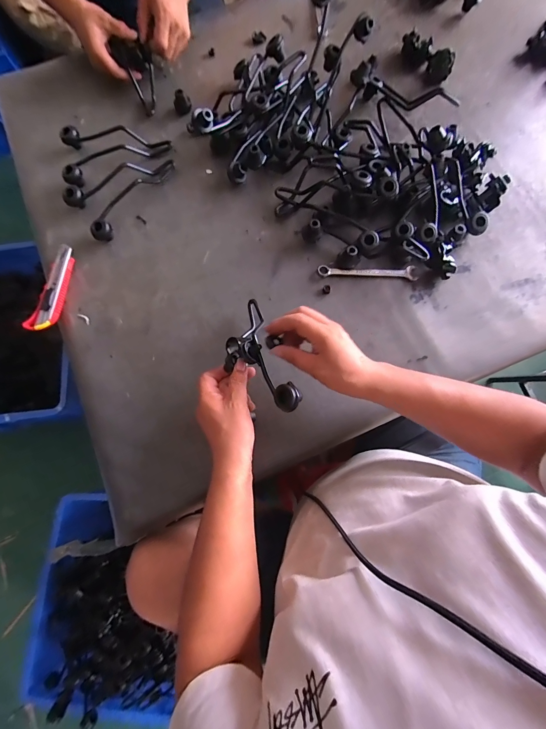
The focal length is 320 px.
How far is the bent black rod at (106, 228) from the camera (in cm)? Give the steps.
Edges: (171, 161), (98, 241)
Physical size across the line of sight ≈ 19.1 cm
Size in the image = sqrt((171 - 98)^2 + (241 - 161)^2) = 108 px
Distance = focal length * physical size / size in the image = 320 * 19.1 / 108 = 56.6 cm
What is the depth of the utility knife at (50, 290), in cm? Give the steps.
Edges: (71, 248), (30, 331)
Physical size across the line of sight ≈ 15.5 cm
Size in the image = sqrt((71 - 30)^2 + (331 - 248)^2) = 93 px
Distance = focal length * physical size / size in the image = 320 * 15.5 / 93 = 53.3 cm
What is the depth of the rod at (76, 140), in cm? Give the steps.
Edges: (62, 141), (170, 140)
Physical size across the line of sight ≈ 20.2 cm
Size in the image = sqrt((170 - 62)^2 + (141 - 140)^2) = 108 px
Distance = focal length * physical size / size in the image = 320 * 20.2 / 108 = 59.9 cm
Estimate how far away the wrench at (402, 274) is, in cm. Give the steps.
Edges: (316, 273), (420, 273)
Physical size across the line of sight ≈ 17.3 cm
Size in the image = 420 - 316 = 104 px
Distance = focal length * physical size / size in the image = 320 * 17.3 / 104 = 53.2 cm
